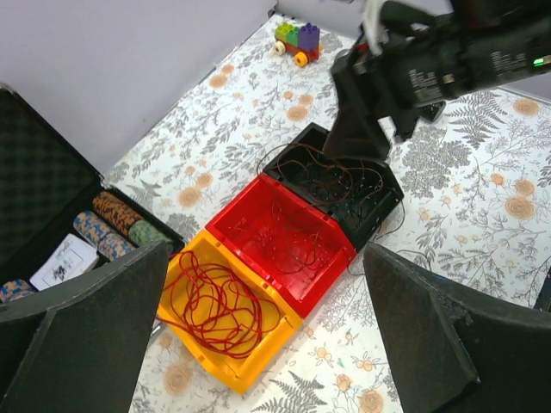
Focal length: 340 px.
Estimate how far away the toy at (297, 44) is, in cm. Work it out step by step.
Physical size ~ 7.2 cm
Edges: (297, 64), (298, 27)
Apparent size = sqrt((298 - 297)**2 + (64 - 27)**2) = 37 px
Distance from the camera = focal length * physical size / apparent size = 340 * 7.2 / 37 = 66.2 cm
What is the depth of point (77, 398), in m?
0.08
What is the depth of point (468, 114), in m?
0.61
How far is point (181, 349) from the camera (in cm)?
47.5
